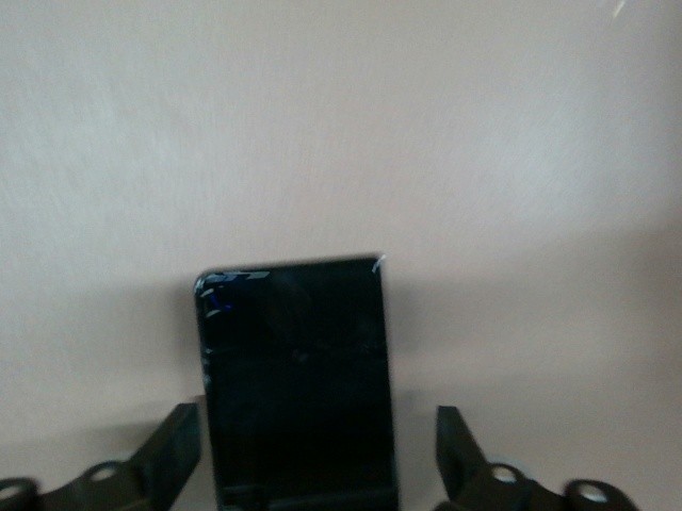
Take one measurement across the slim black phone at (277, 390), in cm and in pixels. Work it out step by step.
True size ≈ 6.0 cm
Edge pixels: (207, 395), (389, 383)
Size in the image = √((389 - 207)² + (395 - 383)²) = 182 px
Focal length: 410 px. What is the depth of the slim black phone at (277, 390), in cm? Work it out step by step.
Depth = focal length × true size / size in the image = 410 × 6.0 / 182 = 13.5 cm
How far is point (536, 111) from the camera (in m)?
0.19
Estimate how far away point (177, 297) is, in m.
0.15
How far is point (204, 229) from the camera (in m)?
0.15
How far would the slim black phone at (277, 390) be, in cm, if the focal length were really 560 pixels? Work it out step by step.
Depth = focal length × true size / size in the image = 560 × 6.0 / 182 = 18.5 cm
